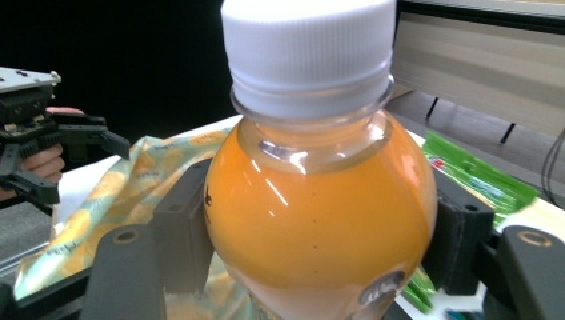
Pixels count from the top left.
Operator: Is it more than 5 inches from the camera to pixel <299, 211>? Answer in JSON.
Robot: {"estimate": false}
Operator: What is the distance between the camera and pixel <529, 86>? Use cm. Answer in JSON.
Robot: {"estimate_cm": 121.8}
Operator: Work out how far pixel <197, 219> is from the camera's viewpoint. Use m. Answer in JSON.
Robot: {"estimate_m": 0.077}
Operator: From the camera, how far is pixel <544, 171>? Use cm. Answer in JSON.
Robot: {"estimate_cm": 136.0}
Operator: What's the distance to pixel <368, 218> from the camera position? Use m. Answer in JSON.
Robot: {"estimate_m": 0.062}
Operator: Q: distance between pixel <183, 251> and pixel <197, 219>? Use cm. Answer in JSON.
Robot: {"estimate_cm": 0.9}
